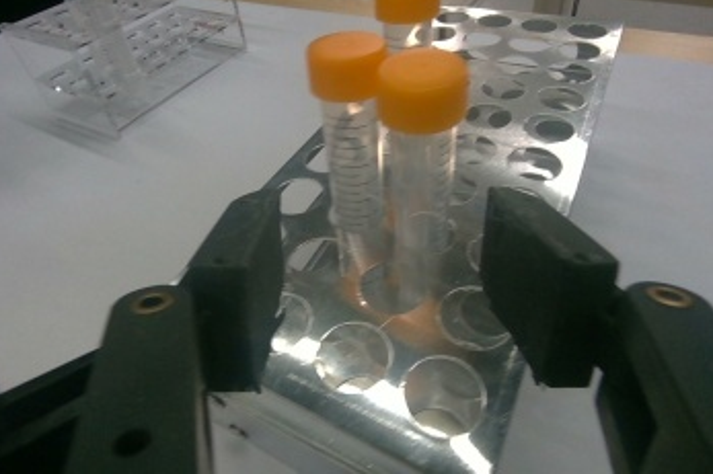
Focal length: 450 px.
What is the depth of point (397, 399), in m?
0.104
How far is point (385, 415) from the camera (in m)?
0.102
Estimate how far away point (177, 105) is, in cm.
35.6
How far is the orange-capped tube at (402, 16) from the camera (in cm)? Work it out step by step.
True size ≈ 1.9 cm
Opposite edges: (377, 16), (436, 16)
Size in pixels = 436 - 377 = 59 px
Depth = focal length × true size / size in pixels = 450 × 1.9 / 59 = 14.5 cm
